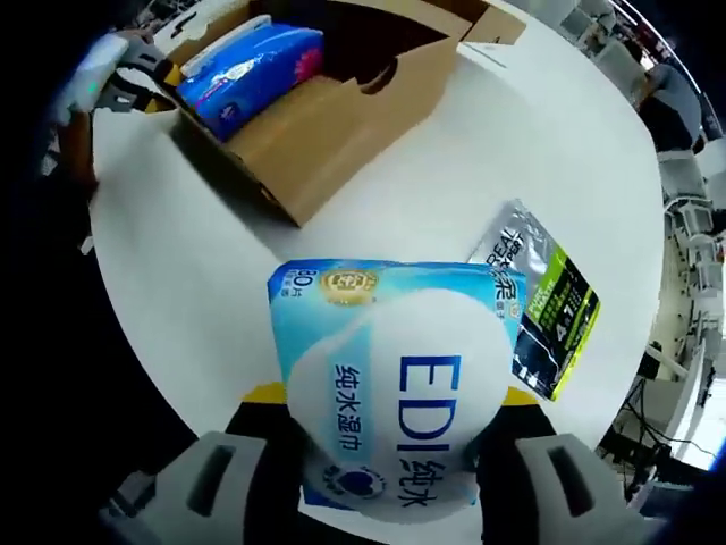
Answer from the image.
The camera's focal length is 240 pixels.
Q1. distance from camera to the box at <329, 114> in millimetres? Format: JSON
A1. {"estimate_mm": 89}

Q2. Tell me the distance from the camera to the table at <182, 273>. Give it in millimetres. Format: JSON
A2. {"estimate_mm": 160}

Q3. Estimate depth: point <452, 232>. Give it in millimetres. Format: JSON
A3. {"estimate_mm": 171}

Q4. Work out how far point <184, 352> is from the camera's viewpoint. Give it in millimetres. Format: JSON
A4. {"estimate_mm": 155}

